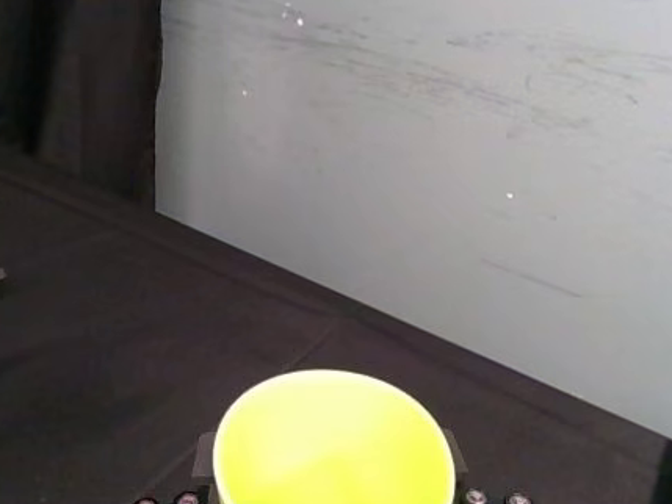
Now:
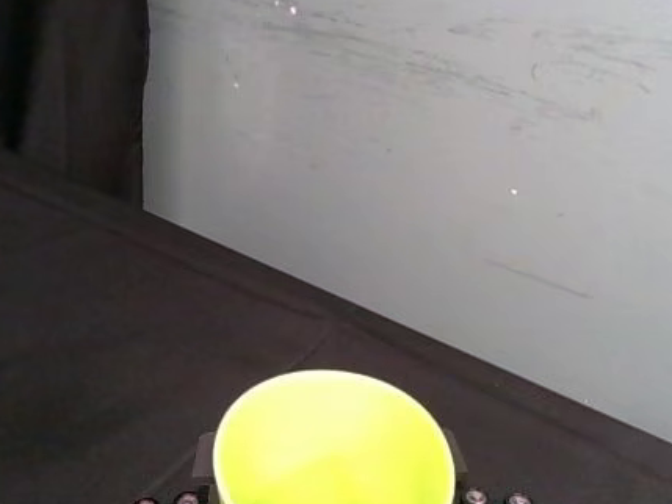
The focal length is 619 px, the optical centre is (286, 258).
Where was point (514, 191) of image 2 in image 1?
[510, 195]
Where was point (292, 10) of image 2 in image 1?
[298, 22]
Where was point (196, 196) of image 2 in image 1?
[205, 199]
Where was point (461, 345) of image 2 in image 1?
[460, 342]
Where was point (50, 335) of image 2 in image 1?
[75, 329]
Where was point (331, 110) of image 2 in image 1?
[336, 117]
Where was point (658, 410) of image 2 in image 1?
[647, 405]
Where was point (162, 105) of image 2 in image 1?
[173, 112]
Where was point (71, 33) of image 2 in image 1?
[87, 43]
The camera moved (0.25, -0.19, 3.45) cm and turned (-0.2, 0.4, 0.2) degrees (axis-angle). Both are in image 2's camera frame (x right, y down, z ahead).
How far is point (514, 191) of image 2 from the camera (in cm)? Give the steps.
Match in image 1: (510, 195)
Lens distortion: small
Without the rotation = (510, 195) rotated by (0.2, -0.4, -0.2) degrees = (505, 192)
Disparity in x = 505 − 514 = -9 px, too small to triangulate
Depth by eye ≈ 66.2 cm
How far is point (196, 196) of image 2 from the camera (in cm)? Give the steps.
Match in image 1: (205, 199)
Lens distortion: small
Without the rotation = (205, 199) rotated by (0.2, -0.4, -0.2) degrees = (200, 197)
Disparity in x = 200 − 196 = 4 px, too small to triangulate
Depth by eye ≈ 96.4 cm
